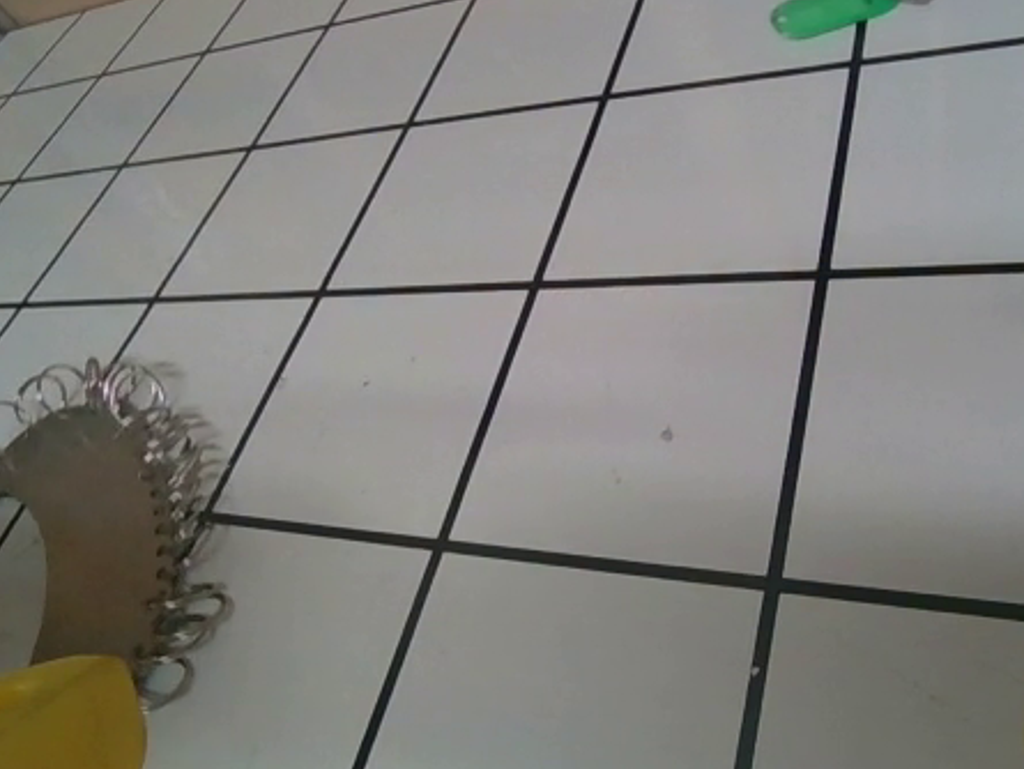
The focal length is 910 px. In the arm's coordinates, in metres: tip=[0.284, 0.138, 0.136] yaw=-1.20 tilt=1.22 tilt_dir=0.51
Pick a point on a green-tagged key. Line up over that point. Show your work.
Green-tagged key: at (838, 8)
Where the gripper would land: below the picture
Offset right in the picture ≈ 0.069 m
Offset up in the picture ≈ 0.294 m
Picture right, in the arm's axes = (cos(yaw), sin(yaw)) = (cos(-1.20), sin(-1.20)) = (0.362, -0.932)
Picture up, in the arm's axes = (-sin(yaw), cos(yaw)) = (0.932, 0.362)
Move = offset right × picture right + offset up × picture up = 0.069 × (0.362, -0.932) + 0.294 × (0.932, 0.362) = (0.299, 0.042) m
New position = tip + move = (0.284, 0.138) + (0.299, 0.042) = (0.583, 0.180) m
Distance to move = √(0.299² + 0.042²) = 0.302 m
Lined up already (within 0.02 m)? 0.302 ≥ 0.02, so no
